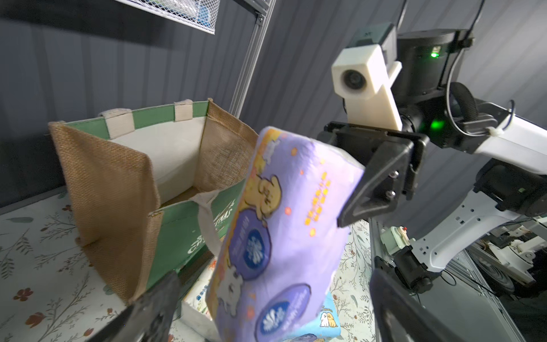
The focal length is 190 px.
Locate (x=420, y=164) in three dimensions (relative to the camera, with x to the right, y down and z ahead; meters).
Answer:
(0.123, -0.005, 0.159)

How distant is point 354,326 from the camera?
0.43 m

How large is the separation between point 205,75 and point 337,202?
63.0 cm

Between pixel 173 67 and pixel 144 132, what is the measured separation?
0.28 m

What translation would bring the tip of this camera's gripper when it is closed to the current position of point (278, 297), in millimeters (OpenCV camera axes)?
(3, 21, 20)

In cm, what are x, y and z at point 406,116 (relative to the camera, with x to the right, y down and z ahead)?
(14.7, -5.6, 21.2)

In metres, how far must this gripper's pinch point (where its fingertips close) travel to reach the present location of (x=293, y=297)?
0.04

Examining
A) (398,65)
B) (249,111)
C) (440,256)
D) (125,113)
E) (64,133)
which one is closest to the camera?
(398,65)

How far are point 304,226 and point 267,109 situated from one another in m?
0.77

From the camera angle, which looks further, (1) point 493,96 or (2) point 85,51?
(1) point 493,96

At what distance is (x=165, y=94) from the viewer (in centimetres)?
51.6

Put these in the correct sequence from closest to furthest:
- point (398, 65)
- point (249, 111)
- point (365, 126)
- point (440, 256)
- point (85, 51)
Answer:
1. point (398, 65)
2. point (365, 126)
3. point (85, 51)
4. point (440, 256)
5. point (249, 111)

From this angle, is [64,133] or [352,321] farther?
[352,321]

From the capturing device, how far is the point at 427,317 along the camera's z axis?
6.5 centimetres

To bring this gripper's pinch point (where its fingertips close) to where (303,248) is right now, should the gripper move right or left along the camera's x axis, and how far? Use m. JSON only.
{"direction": "right", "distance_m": 0.018}

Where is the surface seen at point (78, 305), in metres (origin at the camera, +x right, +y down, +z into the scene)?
(-0.282, 0.182, 0.276)

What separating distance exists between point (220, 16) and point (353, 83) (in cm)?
56.6

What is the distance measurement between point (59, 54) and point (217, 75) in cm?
41.4

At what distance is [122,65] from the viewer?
1.277ft

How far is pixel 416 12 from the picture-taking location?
0.55 metres

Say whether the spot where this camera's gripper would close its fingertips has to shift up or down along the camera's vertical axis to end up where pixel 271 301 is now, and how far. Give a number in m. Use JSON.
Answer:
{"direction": "down", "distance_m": 0.022}

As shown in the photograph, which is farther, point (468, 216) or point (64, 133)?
point (468, 216)

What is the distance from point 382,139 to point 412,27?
629 millimetres

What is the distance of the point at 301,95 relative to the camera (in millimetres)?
752

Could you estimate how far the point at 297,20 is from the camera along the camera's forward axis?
26.50 inches

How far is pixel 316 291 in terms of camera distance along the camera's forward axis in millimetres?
137

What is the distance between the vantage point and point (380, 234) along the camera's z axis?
2.485 feet
